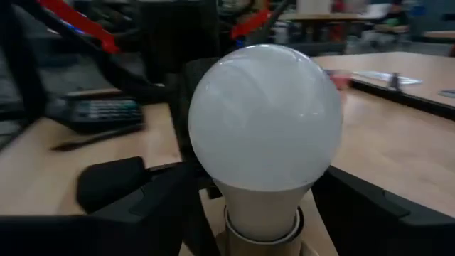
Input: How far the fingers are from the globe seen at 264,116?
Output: The globe seen at 264,116 is 0.044 m away.
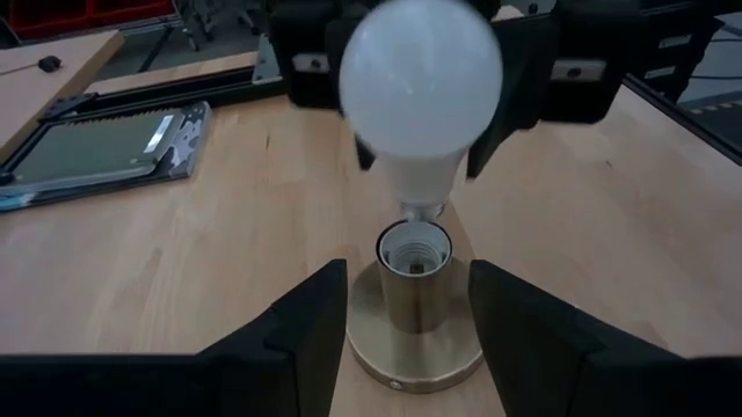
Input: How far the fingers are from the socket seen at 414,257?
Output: The socket seen at 414,257 is 0.093 m away.
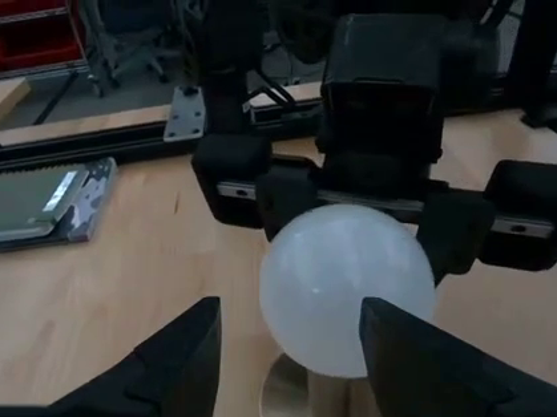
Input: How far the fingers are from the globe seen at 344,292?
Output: The globe seen at 344,292 is 0.034 m away.
